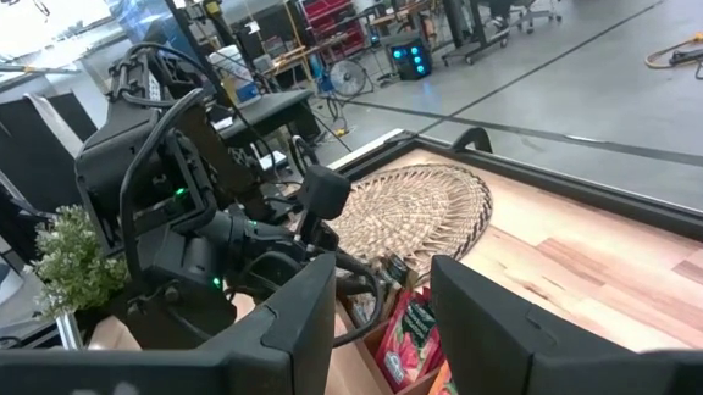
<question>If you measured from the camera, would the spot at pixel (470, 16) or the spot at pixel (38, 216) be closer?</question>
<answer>The spot at pixel (38, 216)</answer>
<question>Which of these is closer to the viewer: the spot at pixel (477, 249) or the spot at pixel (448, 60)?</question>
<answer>The spot at pixel (477, 249)</answer>
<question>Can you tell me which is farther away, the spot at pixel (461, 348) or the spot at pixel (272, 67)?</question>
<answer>The spot at pixel (272, 67)</answer>
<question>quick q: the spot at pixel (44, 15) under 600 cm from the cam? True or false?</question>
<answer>True</answer>
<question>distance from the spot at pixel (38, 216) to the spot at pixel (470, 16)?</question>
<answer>493 cm</answer>
